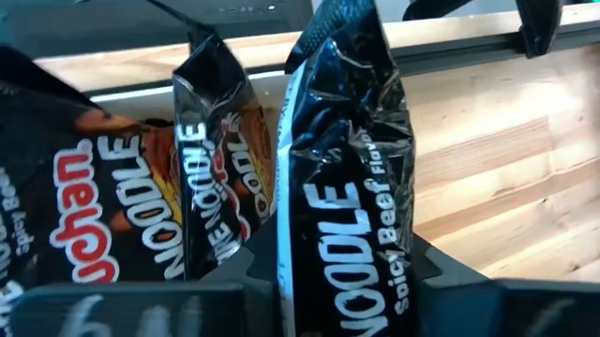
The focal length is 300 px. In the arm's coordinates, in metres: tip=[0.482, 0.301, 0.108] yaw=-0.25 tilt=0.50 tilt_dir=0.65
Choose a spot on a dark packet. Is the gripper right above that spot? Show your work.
Dark packet: at (347, 187)
Going straight down, the gripper lands at: (266, 203)
Error right in the image ≈ -0.016 m (measured parallel to the ground, though from here the point appears right of the landing spot)
Error up in the image ≈ 0.014 m
Image right, in the arm's axes = (cos(yaw), sin(yaw)) = (cos(-0.25), sin(-0.25)) = (0.969, -0.247)
Image up, in the arm's axes = (-sin(yaw), cos(yaw)) = (0.247, 0.969)
Move = error right * image right + error up * image up = -0.016 * (0.969, -0.247) + 0.014 * (0.247, 0.969) = (-0.012, 0.018) m
New position = tip + move = (0.482, 0.301) + (-0.012, 0.018) = (0.470, 0.319) m
Distance to move = sqrt((-0.012)^2 + 0.018^2) = 0.022 m
Lined up (within 0.02 m)? 0.022 >= 0.02, so no
